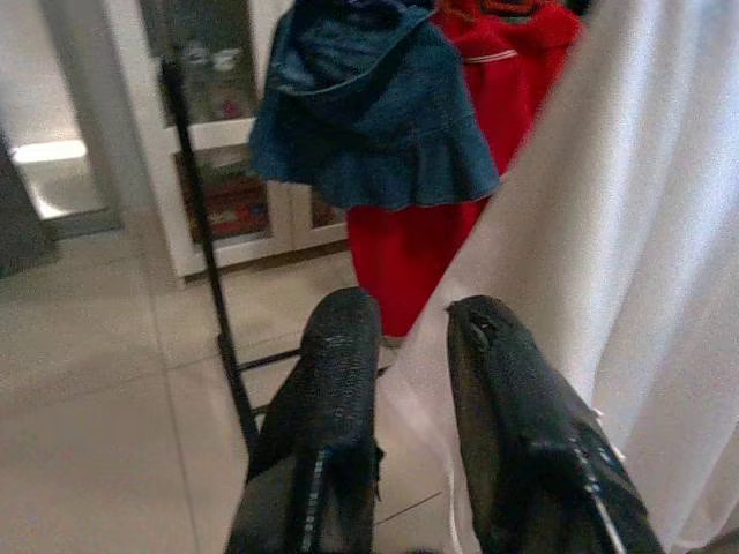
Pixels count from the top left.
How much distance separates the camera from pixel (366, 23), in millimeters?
765 mm.
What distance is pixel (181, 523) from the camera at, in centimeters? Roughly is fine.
It's about 89 cm away.
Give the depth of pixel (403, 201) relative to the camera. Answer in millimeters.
869 mm or so.
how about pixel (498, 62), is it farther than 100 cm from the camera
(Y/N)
N
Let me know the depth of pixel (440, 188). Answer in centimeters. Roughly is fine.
Roughly 80 cm from the viewpoint.
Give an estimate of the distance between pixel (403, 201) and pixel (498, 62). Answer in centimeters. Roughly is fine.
Around 28 cm.
